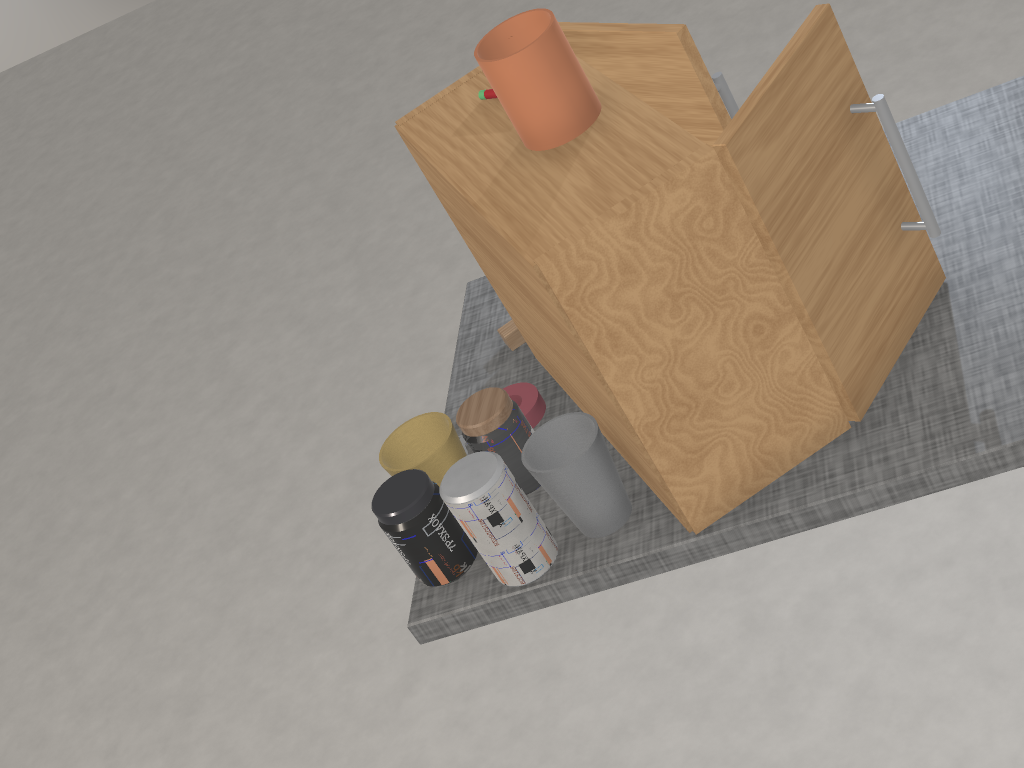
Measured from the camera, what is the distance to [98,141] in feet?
18.593

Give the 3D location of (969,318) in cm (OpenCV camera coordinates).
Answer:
(42.5, -6.1, 162.3)

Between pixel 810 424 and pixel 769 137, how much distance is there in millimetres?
272

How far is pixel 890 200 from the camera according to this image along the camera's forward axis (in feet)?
5.248

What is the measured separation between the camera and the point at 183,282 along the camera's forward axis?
14.902 feet

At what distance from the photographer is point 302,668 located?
308.8cm

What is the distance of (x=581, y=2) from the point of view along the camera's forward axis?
4.688 metres

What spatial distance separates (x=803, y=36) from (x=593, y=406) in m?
0.403

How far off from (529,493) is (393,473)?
0.452ft

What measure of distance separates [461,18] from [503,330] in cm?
321.0

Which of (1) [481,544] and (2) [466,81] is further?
(2) [466,81]

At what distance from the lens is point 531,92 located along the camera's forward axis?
59.70 inches

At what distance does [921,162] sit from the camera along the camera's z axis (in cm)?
185.1

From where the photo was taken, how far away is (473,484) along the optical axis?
1578 millimetres

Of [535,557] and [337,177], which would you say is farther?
[337,177]

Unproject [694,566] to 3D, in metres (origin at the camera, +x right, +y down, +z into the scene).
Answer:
(0.294, 0.294, 2.808)

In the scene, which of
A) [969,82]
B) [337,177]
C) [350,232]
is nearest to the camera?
[969,82]
